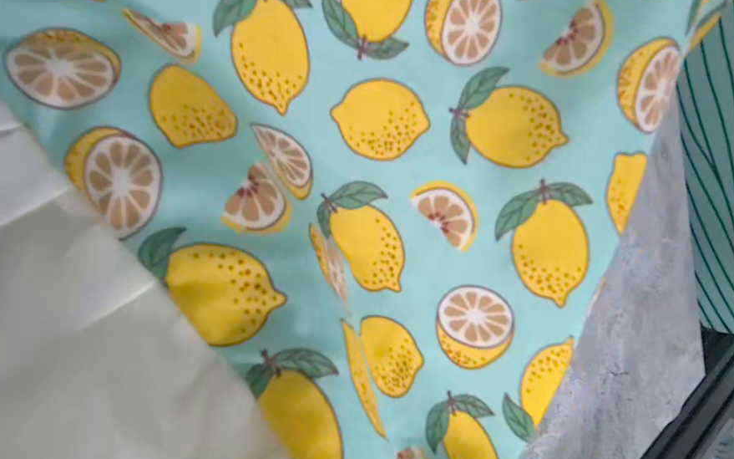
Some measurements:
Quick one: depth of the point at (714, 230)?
48.6 centimeters
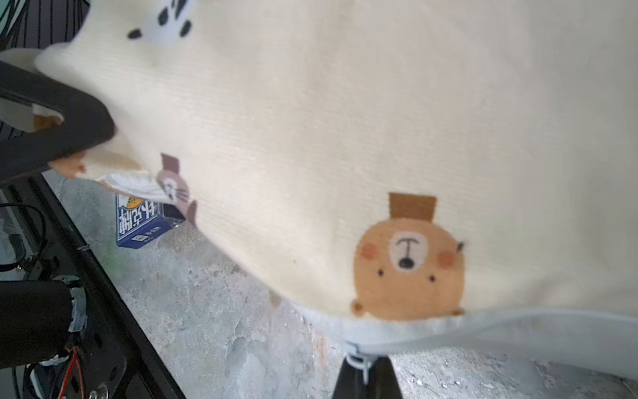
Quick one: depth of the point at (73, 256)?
36.9 centimeters
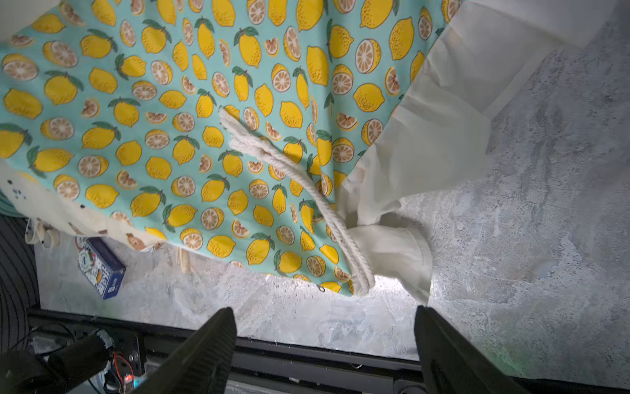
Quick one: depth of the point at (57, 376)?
34.7 centimeters
